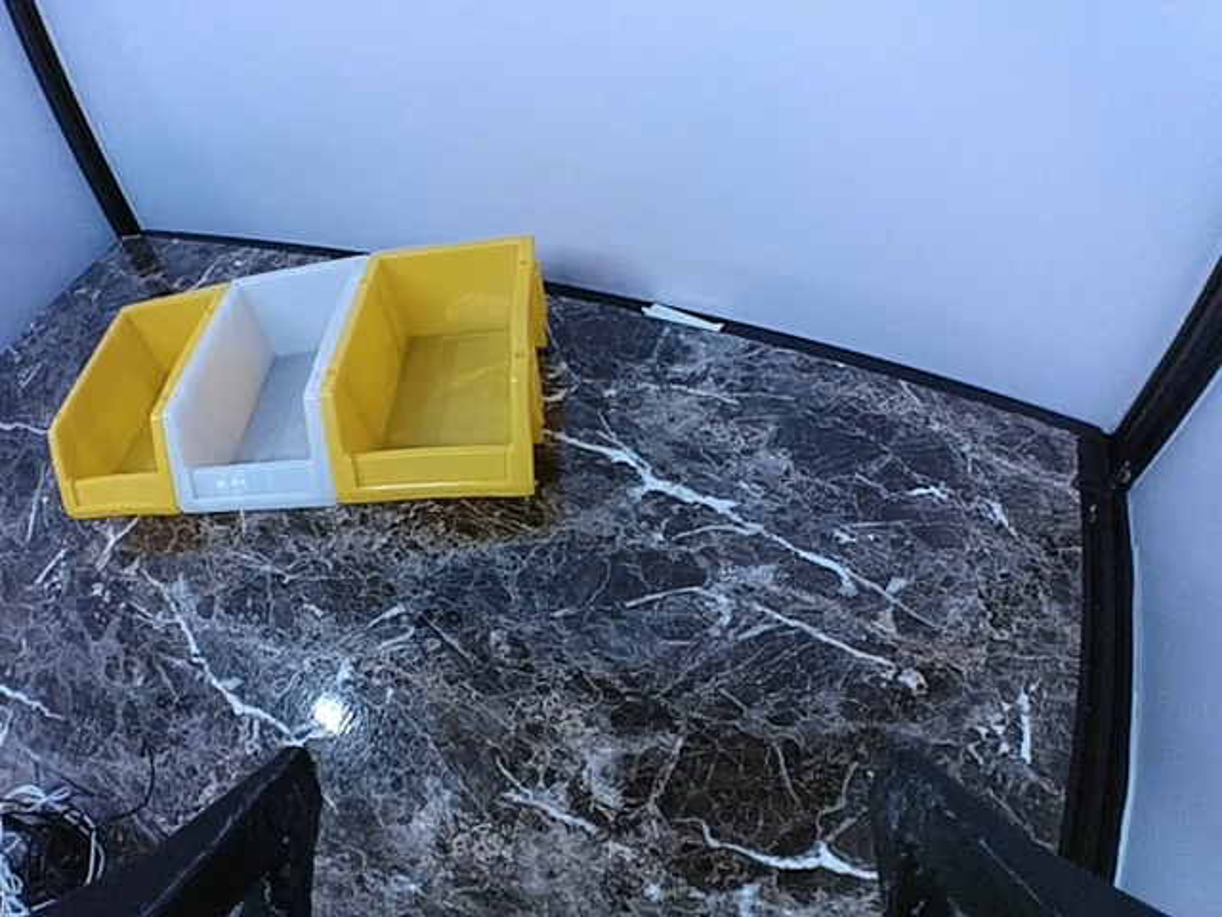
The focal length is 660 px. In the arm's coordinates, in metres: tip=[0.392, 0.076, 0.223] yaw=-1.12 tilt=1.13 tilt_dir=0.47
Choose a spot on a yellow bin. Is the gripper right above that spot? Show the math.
Yellow bin: at (430, 390)
Going straight down, the gripper lands at: (623, 868)
Error right in the picture ~ -0.128 m
Error up in the picture ~ 0.304 m
Picture right, in the arm's axes = (cos(yaw), sin(yaw)) = (cos(-1.12), sin(-1.12)) = (0.436, -0.900)
Picture up, in the arm's axes = (-sin(yaw), cos(yaw)) = (0.900, 0.436)
Move = error right * picture right + error up * picture up = -0.128 * (0.436, -0.900) + 0.304 * (0.900, 0.436) = (0.218, 0.248) m
New position = tip + move = (0.392, 0.076) + (0.218, 0.248) = (0.610, 0.324) m
Length of the move = sqrt(0.218**2 + 0.248**2) = 0.330 m
Lined up (within 0.02 m)? 0.330 >= 0.02, so no
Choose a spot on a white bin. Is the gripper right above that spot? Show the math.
White bin: at (243, 415)
Going straight down, the gripper lands at: (623, 868)
Error right in the picture ~ -0.273 m
Error up in the picture ~ 0.285 m
Picture right, in the arm's axes = (cos(yaw), sin(yaw)) = (cos(-1.12), sin(-1.12)) = (0.436, -0.900)
Picture up, in the arm's axes = (-sin(yaw), cos(yaw)) = (0.900, 0.436)
Move = error right * picture right + error up * picture up = -0.273 * (0.436, -0.900) + 0.285 * (0.900, 0.436) = (0.137, 0.370) m
New position = tip + move = (0.392, 0.076) + (0.137, 0.370) = (0.529, 0.446) m
Length of the move = sqrt(0.137**2 + 0.370**2) = 0.395 m
Lined up (within 0.02 m)? 0.395 >= 0.02, so no
